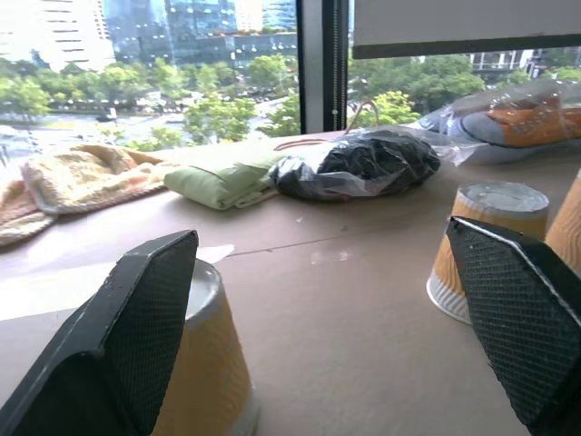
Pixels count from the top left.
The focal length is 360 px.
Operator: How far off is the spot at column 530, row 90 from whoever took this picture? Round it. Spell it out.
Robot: Fifty-five centimetres
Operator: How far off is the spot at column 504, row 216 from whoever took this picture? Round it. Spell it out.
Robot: Twenty-two centimetres
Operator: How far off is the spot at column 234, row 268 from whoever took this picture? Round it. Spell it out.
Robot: Thirty-one centimetres
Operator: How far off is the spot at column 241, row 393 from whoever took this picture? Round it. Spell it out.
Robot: Eighteen centimetres
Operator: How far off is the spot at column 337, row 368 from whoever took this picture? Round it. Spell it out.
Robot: Twenty-two centimetres
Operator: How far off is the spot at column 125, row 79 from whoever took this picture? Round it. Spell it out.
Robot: Ninety-three centimetres
